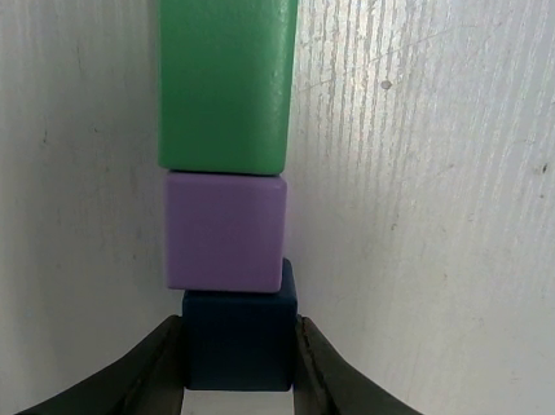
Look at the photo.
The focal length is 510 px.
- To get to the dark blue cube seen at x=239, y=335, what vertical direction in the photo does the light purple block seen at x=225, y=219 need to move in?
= down
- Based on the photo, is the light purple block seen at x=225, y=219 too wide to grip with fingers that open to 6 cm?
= nope
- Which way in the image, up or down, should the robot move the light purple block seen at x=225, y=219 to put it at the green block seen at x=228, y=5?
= up
